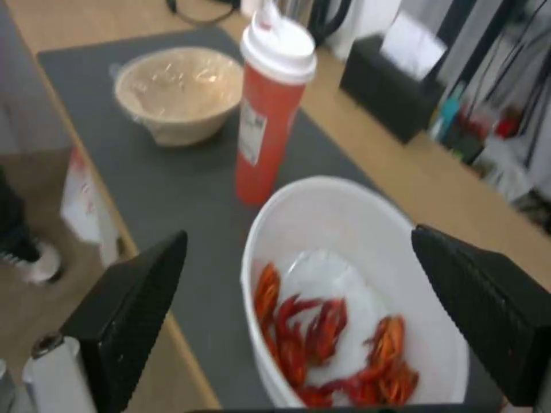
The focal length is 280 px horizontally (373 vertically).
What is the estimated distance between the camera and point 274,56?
29.4 centimetres

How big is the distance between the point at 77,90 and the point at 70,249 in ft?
3.088

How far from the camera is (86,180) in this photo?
117.3 cm

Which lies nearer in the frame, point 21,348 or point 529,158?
point 21,348

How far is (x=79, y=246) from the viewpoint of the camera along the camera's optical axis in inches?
47.51

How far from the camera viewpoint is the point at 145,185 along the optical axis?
40.8 centimetres

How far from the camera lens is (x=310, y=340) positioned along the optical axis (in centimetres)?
32.3

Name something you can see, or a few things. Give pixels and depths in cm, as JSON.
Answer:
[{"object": "wide white bowl", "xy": [344, 229], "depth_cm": 38.3}, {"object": "tall red cup", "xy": [266, 115], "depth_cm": 32.8}, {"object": "beige lid", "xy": [178, 91], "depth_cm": 48.2}]

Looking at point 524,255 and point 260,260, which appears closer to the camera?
point 260,260

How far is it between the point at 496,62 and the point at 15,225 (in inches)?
84.15

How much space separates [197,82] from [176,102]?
5.0 cm

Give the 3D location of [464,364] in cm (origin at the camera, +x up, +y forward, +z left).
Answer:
(-11.3, 26.8, -18.2)

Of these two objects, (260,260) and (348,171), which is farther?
(348,171)

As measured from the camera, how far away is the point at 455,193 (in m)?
0.597

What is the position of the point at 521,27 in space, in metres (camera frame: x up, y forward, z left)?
(0.655, 1.329, -1.178)

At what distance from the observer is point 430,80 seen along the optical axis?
25.02 inches

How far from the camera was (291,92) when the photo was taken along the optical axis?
1.022 feet

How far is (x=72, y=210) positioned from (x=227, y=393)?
49.11 inches
